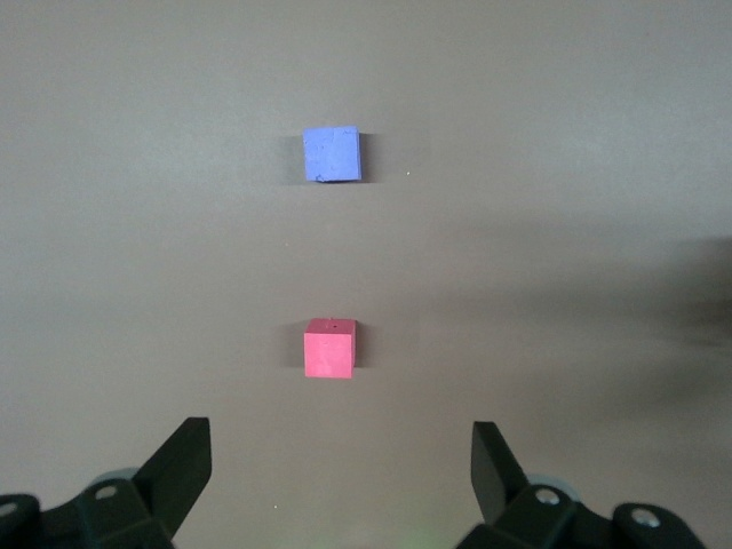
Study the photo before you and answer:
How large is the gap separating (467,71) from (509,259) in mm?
240

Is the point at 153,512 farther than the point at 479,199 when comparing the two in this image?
No

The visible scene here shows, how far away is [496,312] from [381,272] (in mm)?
165

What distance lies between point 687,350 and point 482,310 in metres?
0.288

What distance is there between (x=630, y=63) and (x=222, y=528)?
862 mm

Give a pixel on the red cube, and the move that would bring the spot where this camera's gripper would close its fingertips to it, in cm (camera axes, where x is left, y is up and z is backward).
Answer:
(328,348), offset (4.1, -2.4, -39.3)

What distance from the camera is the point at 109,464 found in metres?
0.670

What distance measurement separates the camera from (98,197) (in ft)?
1.915

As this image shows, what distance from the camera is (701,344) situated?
1.957 feet

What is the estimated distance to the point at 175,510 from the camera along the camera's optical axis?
4.97 inches

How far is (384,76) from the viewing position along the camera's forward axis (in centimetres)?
54.0

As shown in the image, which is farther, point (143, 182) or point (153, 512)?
point (143, 182)

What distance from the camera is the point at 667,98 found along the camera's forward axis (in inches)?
20.99

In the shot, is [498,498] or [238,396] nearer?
[498,498]

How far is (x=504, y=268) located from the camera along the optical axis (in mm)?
585

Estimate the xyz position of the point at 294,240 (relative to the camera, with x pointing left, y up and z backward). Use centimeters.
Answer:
(9.9, 5.1, -58.7)

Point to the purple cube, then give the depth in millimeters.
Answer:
(331,154), 503 millimeters

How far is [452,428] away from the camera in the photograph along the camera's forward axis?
2.088 ft

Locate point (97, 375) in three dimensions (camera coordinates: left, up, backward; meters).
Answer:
(0.395, -0.140, -0.639)
